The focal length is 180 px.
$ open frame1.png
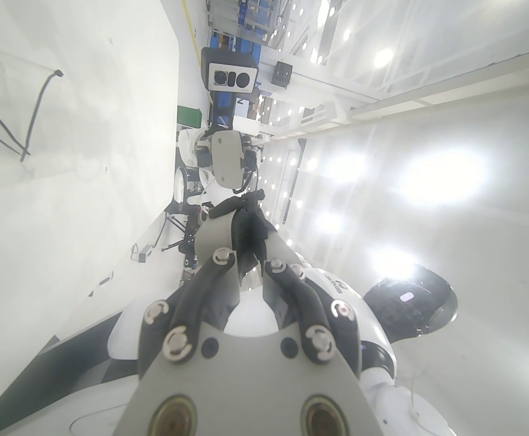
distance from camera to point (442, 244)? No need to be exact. 327 centimetres
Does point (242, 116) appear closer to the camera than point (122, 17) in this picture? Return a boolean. false
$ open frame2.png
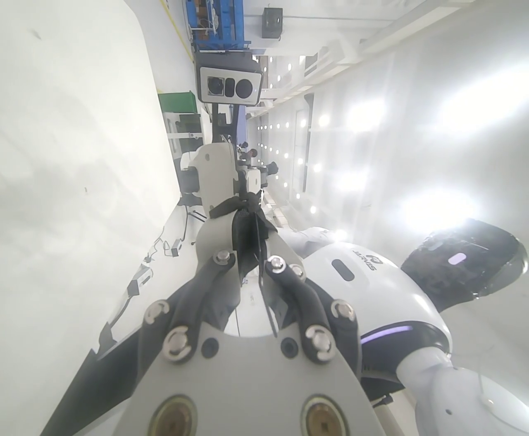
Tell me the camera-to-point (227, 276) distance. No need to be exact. 9 centimetres
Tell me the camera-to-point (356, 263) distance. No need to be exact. 42 centimetres
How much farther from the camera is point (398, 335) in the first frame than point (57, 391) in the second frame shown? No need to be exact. 29 centimetres
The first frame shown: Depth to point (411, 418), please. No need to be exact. 30 centimetres
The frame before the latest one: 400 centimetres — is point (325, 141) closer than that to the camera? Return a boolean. false
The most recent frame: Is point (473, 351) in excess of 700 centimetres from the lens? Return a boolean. false
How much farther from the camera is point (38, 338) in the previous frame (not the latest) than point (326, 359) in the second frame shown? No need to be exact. 18 centimetres
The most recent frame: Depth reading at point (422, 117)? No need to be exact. 342 centimetres
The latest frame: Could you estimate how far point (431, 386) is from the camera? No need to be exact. 30 centimetres
